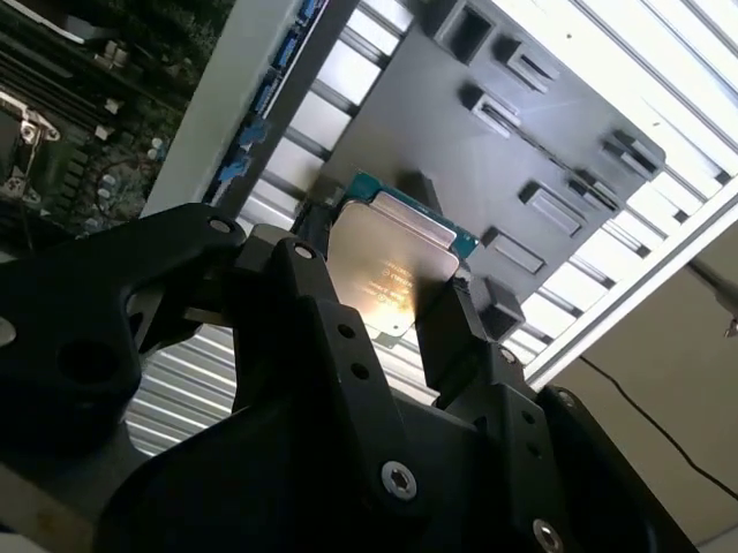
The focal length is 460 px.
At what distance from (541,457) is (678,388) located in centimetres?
189.3

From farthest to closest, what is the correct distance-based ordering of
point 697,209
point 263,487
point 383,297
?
point 697,209, point 383,297, point 263,487

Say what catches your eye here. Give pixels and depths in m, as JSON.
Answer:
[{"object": "thin square silvery-beige cpu", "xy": [385, 270], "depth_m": 0.144}]

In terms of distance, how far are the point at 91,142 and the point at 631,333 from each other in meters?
1.578

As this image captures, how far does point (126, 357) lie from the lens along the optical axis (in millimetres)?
64

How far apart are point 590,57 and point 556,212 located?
4.47 inches

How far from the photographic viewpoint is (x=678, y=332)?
146.7 centimetres

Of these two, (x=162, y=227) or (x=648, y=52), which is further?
(x=648, y=52)

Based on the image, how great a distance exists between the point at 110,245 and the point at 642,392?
1887 millimetres

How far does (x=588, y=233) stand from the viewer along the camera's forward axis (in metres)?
0.381

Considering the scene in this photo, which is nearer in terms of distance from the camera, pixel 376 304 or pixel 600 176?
pixel 376 304

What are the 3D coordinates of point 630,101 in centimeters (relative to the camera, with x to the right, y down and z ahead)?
(19.5, -12.9, 33.6)

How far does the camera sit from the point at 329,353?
0.257 ft

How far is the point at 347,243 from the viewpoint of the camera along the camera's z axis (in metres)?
0.140

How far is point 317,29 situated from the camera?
29.1cm

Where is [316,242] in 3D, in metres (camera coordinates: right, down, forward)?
(-0.014, -0.009, 0.122)

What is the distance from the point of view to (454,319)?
0.138m

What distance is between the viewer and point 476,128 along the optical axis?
1.105ft
